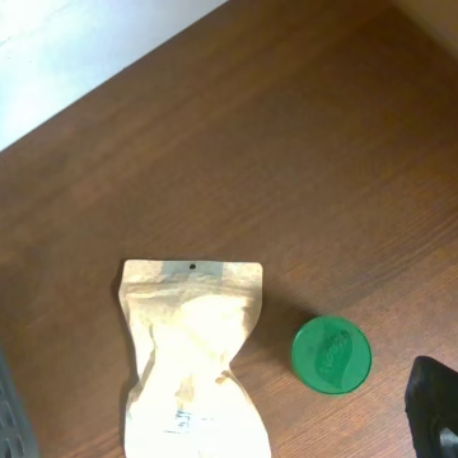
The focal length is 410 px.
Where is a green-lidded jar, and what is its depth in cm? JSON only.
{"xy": [330, 354], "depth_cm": 34.7}
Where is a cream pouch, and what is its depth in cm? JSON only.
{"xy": [190, 356], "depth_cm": 40.9}
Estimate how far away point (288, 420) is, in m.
0.414
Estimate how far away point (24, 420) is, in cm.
45.0
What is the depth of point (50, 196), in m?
0.537
